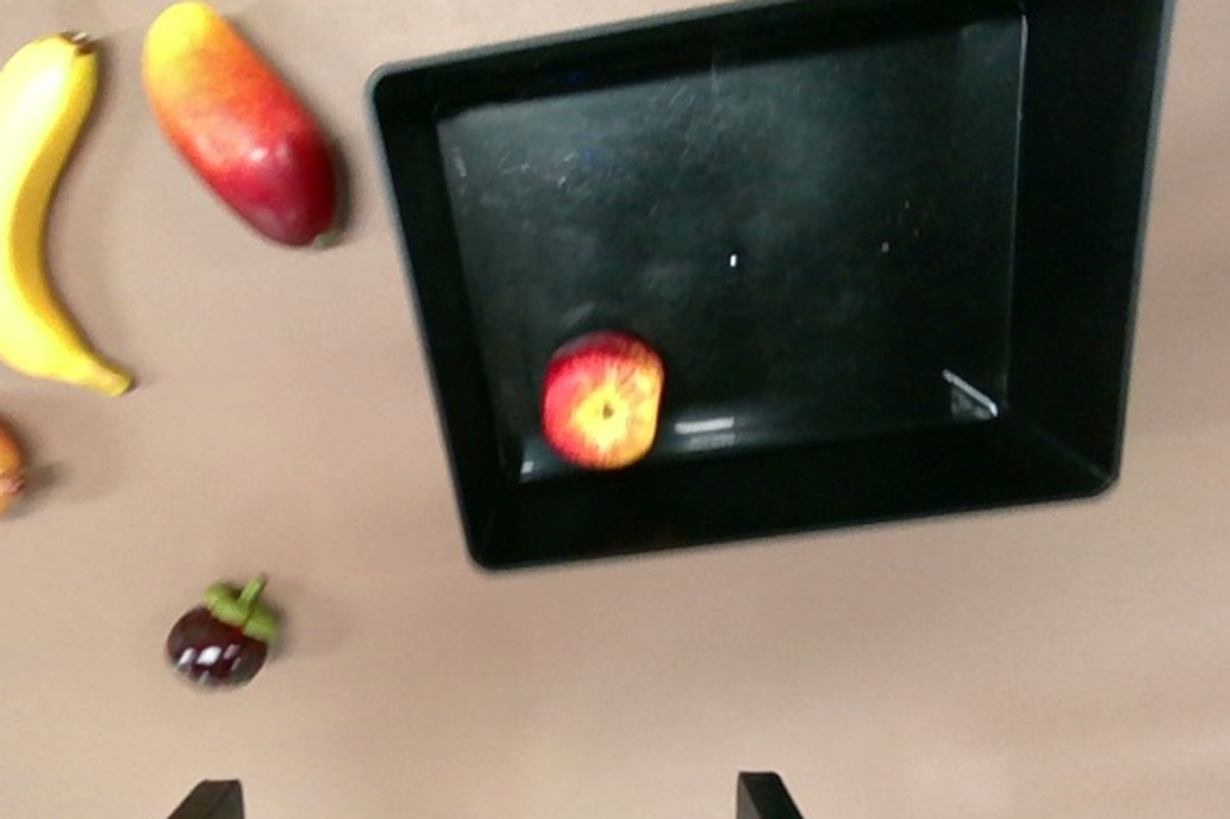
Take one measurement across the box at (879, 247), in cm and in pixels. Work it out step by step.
Physical span: about 32.0 cm
Endpoints: (418, 305), (1145, 214)
Span in pixels = sqrt((1145 - 418)^2 + (305 - 214)^2) = 733 px
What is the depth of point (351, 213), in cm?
45.9
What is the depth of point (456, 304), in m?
0.449
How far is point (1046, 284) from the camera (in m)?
0.428
